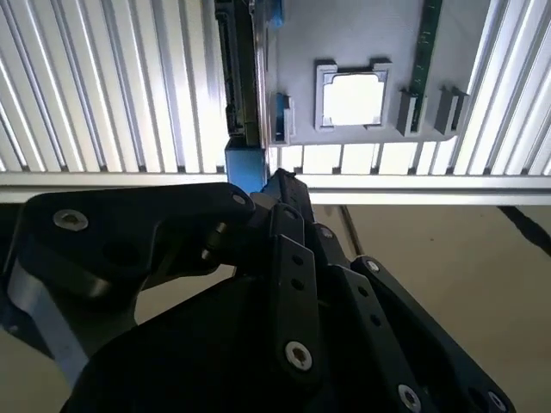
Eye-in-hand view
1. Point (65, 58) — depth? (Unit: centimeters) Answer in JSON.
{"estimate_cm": 30.2}
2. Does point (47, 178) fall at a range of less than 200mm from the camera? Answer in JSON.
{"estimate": false}
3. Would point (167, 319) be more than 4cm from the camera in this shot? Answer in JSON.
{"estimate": true}
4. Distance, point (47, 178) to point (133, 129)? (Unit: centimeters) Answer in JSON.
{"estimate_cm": 11.6}
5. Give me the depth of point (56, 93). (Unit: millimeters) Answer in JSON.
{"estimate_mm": 318}
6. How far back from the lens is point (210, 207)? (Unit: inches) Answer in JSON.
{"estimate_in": 4.0}
